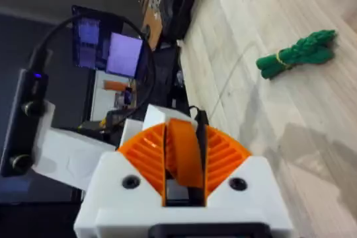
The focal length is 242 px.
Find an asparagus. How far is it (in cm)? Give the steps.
Location: (295, 51)
Edge pixels: (261, 75), (334, 39)
Size in the image = √((334 - 261)² + (75 - 39)²) = 81 px
Actual size ≈ 9.0 cm
Depth = focal length × actual size / size in the image = 242 × 9.0 / 81 = 26.9 cm
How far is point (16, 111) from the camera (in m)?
0.254
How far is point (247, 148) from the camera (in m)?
0.363
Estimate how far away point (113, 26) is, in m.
1.680
